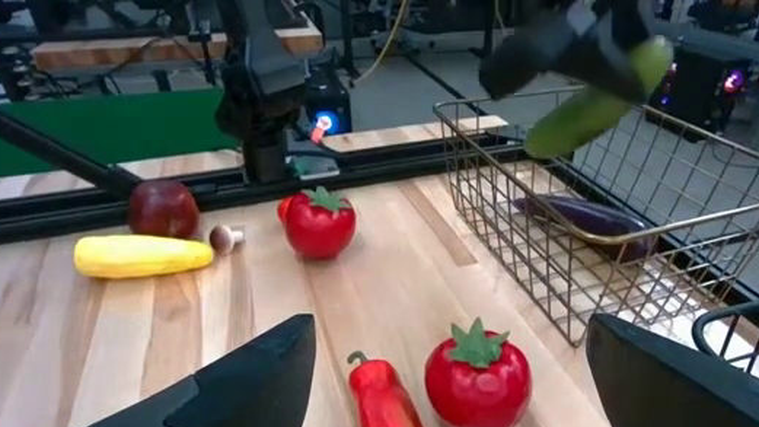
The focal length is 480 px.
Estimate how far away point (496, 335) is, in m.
0.309
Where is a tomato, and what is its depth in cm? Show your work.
Position in the image: (477, 372)
Endpoints: (437, 347), (522, 415)
Apparent size = √((522 - 437)² + (415 - 347)²) = 109 px
True size ≈ 6.6 cm
Depth = focal length · true size / apparent size = 480 · 6.6 / 109 = 29.1 cm
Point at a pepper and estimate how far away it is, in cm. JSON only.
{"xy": [389, 423], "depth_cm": 28.8}
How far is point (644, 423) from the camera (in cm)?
9.0
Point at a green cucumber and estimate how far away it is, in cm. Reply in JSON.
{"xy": [593, 110], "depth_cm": 36.2}
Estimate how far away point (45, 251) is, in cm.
49.4
